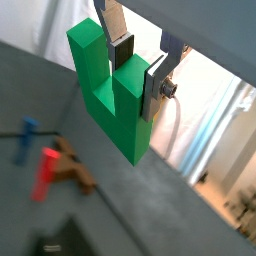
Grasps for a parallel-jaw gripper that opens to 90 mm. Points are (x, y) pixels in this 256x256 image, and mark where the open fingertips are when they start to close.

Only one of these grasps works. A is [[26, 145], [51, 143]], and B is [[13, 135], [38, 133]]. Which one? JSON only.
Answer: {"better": "B", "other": "misses"}

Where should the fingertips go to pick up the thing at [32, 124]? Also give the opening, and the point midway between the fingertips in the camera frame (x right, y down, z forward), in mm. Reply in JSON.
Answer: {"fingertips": [[17, 130], [37, 137]], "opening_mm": 44, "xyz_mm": [-240, 9, 382]}

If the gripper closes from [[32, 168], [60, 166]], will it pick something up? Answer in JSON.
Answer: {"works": true}

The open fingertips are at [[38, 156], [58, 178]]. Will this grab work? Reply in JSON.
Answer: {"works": true}

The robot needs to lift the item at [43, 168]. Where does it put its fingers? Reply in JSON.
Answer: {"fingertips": [[36, 163], [57, 171]]}

